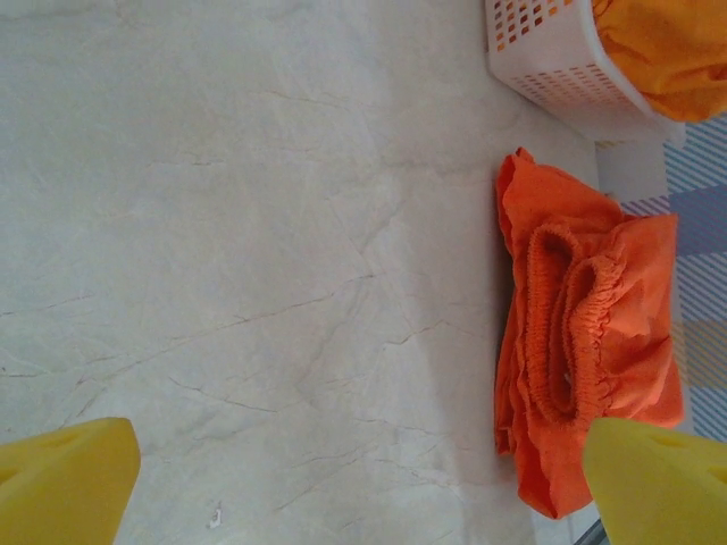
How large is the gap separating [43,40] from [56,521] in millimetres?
185

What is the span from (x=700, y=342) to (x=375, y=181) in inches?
21.55

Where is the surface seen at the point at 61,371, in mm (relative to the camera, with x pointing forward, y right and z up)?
(168, -113, -37)

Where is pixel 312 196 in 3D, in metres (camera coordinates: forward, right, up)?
(0.264, -0.026, 0.045)

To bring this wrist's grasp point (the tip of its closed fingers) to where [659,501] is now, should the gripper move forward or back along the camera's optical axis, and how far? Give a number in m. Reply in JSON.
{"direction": "back", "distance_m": 0.021}

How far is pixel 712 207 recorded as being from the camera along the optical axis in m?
0.581

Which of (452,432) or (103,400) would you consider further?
(452,432)

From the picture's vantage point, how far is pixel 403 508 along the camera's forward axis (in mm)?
292

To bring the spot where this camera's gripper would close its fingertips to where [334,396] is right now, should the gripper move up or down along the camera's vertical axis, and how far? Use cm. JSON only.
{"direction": "down", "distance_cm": 3.7}

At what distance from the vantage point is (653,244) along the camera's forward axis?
395 millimetres

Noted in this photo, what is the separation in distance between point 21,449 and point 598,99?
1.673 feet

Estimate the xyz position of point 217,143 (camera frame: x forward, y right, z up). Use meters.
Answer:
(0.224, -0.070, 0.066)

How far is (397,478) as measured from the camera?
29.0 centimetres

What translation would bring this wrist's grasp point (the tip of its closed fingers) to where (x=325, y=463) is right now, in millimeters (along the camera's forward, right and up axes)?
(158, -19, -72)

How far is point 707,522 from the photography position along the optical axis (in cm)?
6.3

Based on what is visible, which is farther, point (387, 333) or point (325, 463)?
point (387, 333)

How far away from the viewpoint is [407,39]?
343 millimetres

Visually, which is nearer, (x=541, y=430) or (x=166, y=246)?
(x=166, y=246)

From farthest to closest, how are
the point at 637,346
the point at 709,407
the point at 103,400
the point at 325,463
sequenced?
1. the point at 709,407
2. the point at 637,346
3. the point at 325,463
4. the point at 103,400

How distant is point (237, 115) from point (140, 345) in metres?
0.126

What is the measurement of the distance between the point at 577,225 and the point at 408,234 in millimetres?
204

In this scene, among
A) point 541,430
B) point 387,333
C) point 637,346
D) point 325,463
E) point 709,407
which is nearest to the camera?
point 325,463

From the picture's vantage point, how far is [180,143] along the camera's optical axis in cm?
21.0

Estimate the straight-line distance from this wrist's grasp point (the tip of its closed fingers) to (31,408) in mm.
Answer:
138

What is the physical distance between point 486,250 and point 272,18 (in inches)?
9.88

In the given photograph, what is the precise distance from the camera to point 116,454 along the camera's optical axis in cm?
8.6

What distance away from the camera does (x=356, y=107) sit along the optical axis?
0.973 ft
